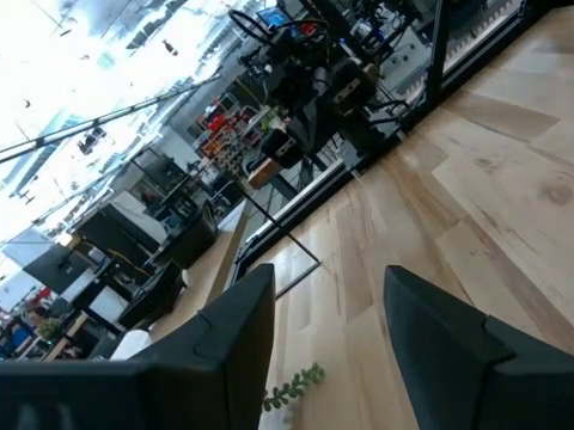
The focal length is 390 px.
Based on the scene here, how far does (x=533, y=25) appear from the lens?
65.4 centimetres

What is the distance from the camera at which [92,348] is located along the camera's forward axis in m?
3.797

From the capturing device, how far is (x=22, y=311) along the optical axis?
391.2 centimetres

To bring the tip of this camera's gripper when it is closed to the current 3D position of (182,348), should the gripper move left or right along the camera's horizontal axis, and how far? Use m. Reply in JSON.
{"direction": "left", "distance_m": 0.031}

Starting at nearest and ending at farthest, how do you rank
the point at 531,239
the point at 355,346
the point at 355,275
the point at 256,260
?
1. the point at 531,239
2. the point at 355,346
3. the point at 355,275
4. the point at 256,260

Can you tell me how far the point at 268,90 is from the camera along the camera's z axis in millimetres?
547

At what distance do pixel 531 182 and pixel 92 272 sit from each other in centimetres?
491.4

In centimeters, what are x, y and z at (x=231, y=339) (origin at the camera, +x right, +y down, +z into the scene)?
(-0.9, 2.1, 6.4)

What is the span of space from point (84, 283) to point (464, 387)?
16.311 feet

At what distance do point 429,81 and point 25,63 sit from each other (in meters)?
4.449

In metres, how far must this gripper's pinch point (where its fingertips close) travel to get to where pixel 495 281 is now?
0.254

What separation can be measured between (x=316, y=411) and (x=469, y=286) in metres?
0.183

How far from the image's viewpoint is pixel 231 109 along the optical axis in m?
4.392

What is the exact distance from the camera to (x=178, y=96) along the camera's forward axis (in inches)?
192.04

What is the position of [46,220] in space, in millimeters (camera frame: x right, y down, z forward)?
(-2885, 66, 4711)

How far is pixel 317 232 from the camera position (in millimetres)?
709

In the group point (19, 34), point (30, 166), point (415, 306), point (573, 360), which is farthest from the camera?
point (30, 166)

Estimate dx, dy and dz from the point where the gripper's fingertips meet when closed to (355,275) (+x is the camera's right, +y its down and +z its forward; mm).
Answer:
(74, 57, 381)

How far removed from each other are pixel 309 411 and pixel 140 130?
507.3cm

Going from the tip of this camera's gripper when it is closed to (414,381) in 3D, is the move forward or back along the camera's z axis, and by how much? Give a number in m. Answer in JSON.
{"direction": "back", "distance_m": 0.024}

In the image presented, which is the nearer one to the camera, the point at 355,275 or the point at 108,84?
the point at 355,275

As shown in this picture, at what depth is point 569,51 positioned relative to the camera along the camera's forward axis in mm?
478

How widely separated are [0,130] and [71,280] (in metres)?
1.737

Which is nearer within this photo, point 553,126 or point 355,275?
point 553,126

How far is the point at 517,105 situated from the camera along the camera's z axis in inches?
19.13

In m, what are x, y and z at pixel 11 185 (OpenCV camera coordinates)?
(-3.203, -0.339, 4.580)

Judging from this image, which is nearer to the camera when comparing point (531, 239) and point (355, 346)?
point (531, 239)
